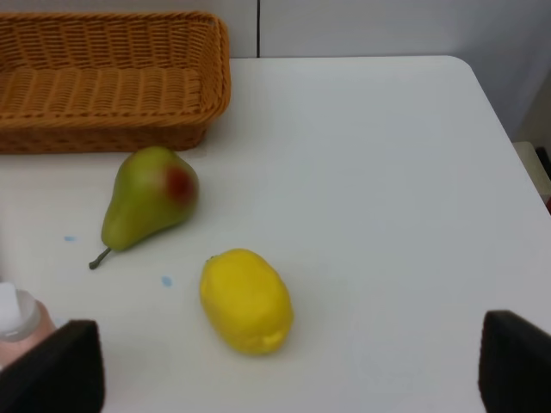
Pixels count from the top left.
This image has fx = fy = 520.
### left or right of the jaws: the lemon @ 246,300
left

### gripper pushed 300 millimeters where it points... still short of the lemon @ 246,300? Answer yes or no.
no

